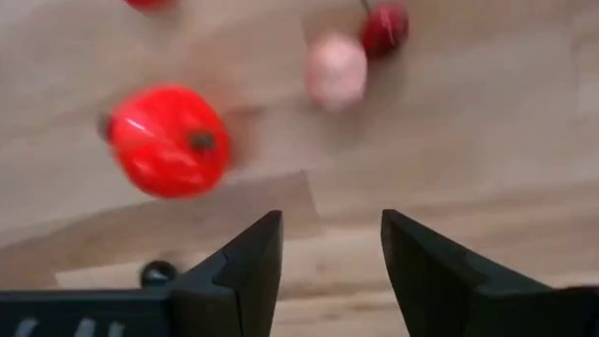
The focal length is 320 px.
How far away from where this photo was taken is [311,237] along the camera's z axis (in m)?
0.198

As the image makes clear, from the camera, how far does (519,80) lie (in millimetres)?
148

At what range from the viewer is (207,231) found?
21.5 cm

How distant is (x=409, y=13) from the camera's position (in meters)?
0.151

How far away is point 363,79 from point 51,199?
24.4cm

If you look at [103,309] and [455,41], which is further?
[455,41]

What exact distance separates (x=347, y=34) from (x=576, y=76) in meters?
0.108

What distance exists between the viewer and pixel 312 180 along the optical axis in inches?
7.38

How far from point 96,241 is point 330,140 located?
0.197 meters

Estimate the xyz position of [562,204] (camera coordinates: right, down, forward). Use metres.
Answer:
(0.136, 0.019, 0.159)

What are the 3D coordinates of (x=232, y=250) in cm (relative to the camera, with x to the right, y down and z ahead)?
(-1.6, 1.9, 7.4)

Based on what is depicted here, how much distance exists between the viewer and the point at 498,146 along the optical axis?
159mm

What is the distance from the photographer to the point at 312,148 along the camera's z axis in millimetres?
182

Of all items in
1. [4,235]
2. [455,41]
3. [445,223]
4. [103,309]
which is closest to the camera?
[103,309]

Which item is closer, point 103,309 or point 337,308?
point 103,309

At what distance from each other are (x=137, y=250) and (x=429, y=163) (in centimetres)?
21.0

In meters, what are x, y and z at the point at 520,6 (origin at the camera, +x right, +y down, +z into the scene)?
(0.100, -0.074, 0.140)

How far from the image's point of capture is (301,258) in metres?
0.204

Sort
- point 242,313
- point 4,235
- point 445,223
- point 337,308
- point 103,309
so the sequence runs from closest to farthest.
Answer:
point 103,309 < point 242,313 < point 445,223 < point 337,308 < point 4,235

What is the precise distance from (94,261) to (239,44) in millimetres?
204

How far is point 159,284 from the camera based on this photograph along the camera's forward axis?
215 mm

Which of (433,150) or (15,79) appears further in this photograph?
(15,79)

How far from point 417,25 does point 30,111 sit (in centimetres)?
25.5
